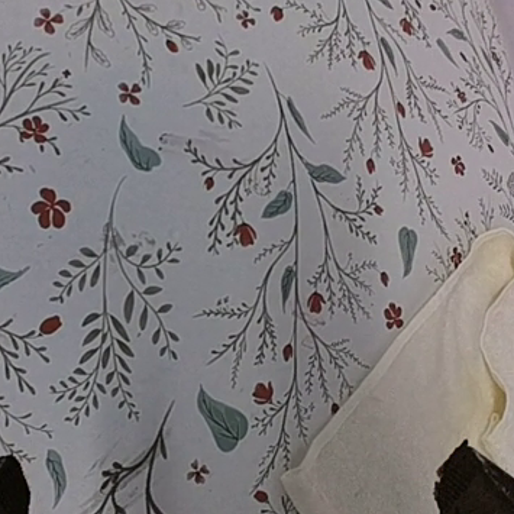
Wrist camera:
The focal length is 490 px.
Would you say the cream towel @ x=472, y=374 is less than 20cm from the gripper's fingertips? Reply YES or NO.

NO

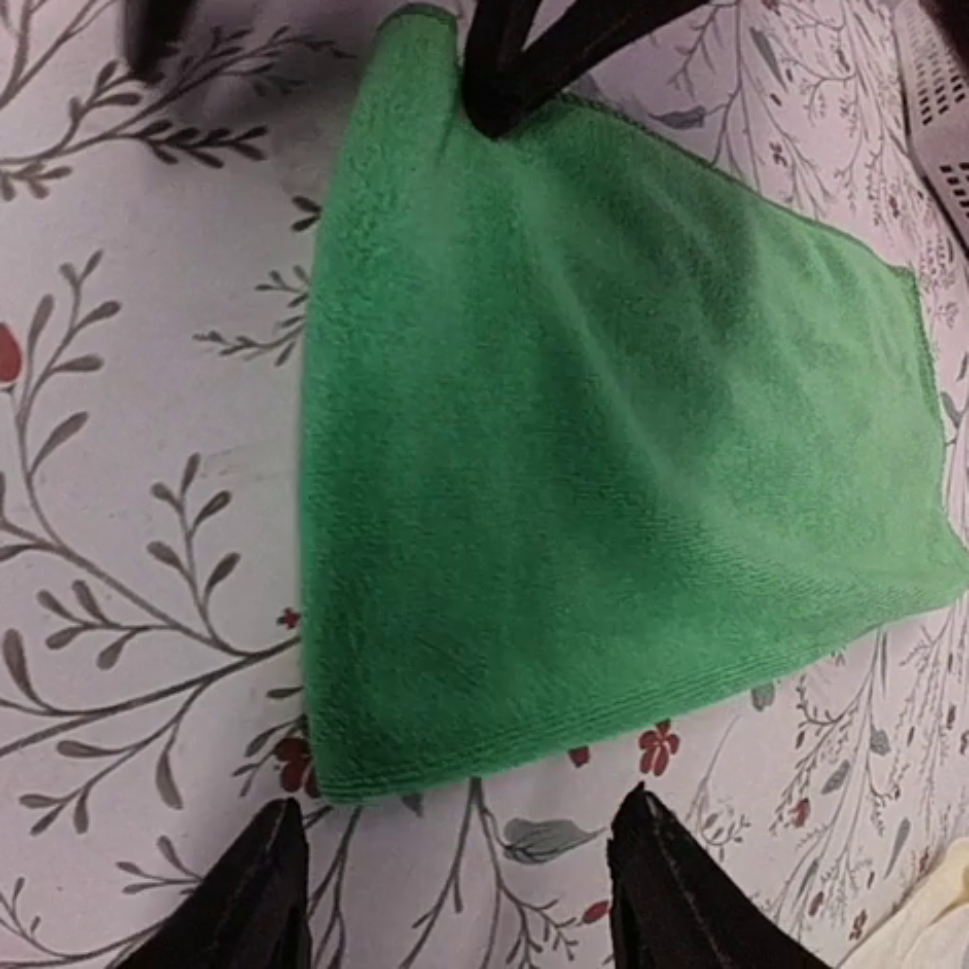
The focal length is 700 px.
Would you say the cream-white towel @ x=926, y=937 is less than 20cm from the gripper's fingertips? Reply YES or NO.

NO

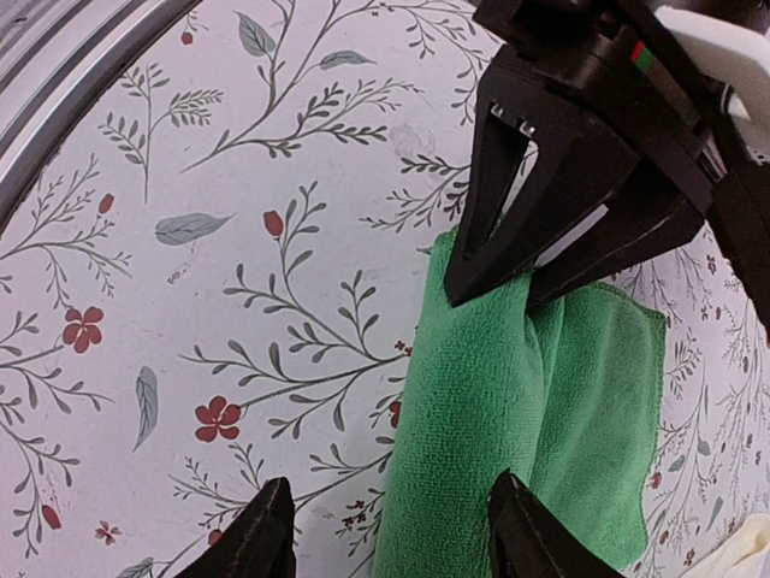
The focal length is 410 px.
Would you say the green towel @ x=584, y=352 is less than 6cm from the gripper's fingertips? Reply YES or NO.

NO

